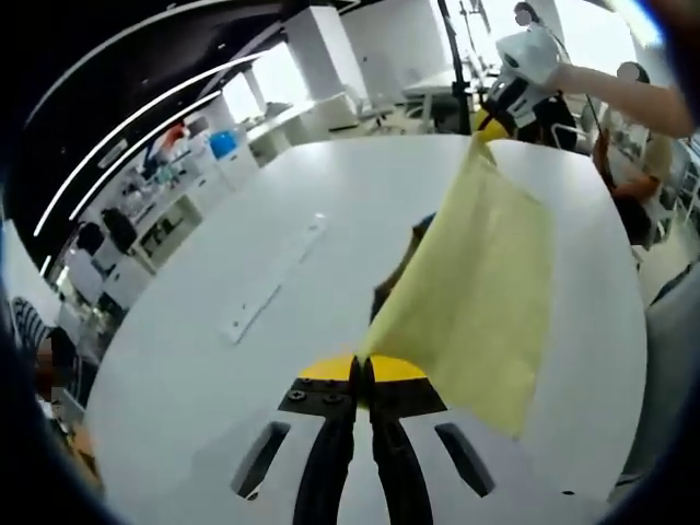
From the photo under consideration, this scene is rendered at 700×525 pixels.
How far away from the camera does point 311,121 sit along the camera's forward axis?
255.6 cm

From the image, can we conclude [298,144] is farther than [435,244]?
Yes

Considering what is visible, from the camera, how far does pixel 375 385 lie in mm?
79

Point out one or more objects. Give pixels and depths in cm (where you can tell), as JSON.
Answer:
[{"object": "pale yellow garment", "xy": [481, 286]}, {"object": "white table", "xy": [219, 361], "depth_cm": 28.6}, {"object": "template", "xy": [396, 279]}, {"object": "person", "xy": [634, 142]}, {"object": "long narrow strip", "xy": [275, 279], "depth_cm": 37.5}]

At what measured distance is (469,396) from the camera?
0.550ft

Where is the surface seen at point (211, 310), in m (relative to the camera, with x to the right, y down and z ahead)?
(-0.284, 0.099, 0.372)

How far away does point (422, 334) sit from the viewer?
141mm

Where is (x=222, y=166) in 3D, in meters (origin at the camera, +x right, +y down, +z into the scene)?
(-1.298, -0.862, 1.793)

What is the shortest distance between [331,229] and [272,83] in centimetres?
560.3

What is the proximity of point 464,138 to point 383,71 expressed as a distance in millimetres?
4324

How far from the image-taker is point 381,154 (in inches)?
23.65

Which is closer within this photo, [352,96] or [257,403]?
[257,403]

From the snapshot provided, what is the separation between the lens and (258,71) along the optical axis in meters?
3.74

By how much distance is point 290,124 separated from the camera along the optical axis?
8.276 ft

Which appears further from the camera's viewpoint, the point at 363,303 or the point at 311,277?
the point at 311,277

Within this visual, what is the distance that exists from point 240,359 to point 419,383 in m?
0.30

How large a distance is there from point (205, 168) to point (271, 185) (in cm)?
169.1

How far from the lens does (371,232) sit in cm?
38.3
